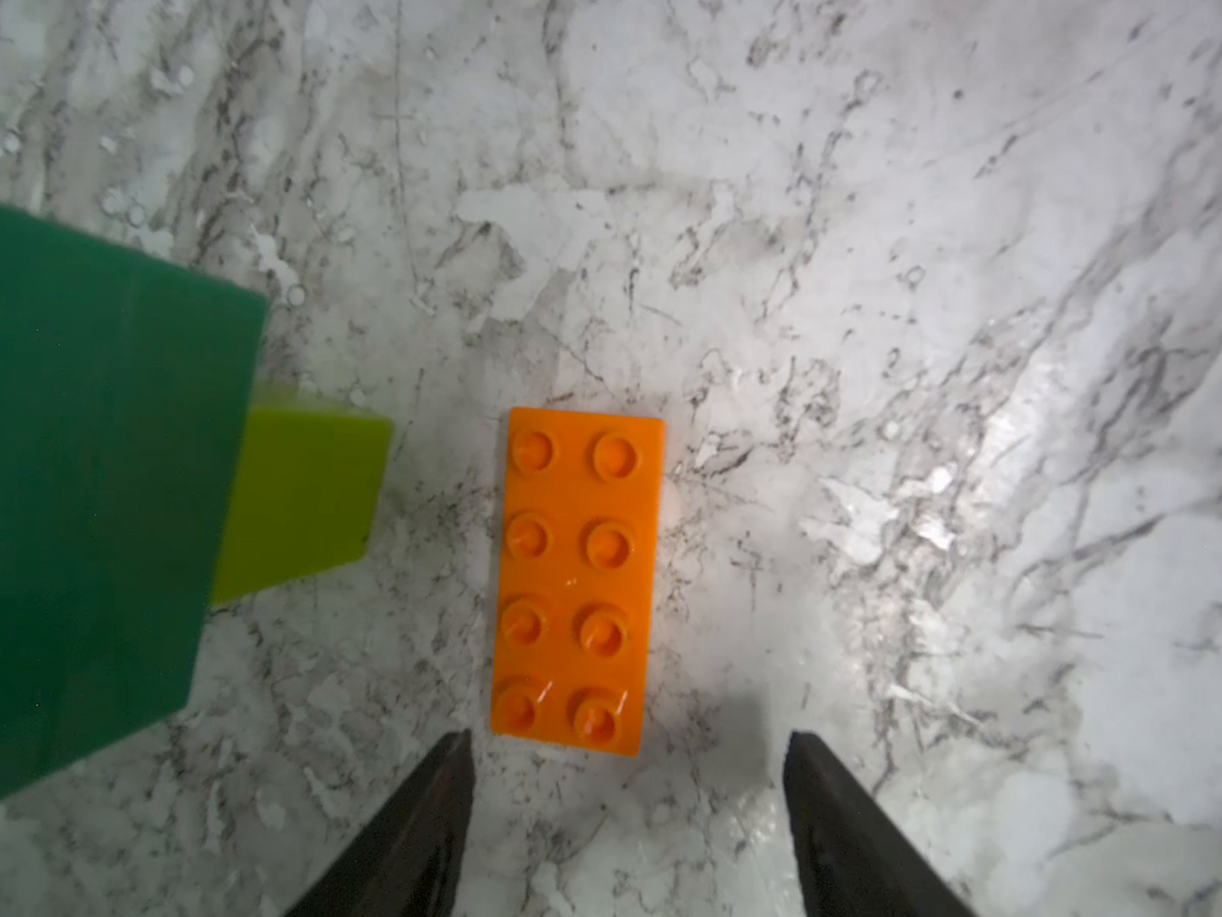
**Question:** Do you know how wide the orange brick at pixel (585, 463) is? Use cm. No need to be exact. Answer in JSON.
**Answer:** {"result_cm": 3}

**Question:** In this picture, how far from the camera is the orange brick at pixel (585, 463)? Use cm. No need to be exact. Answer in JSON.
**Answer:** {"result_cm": 10}

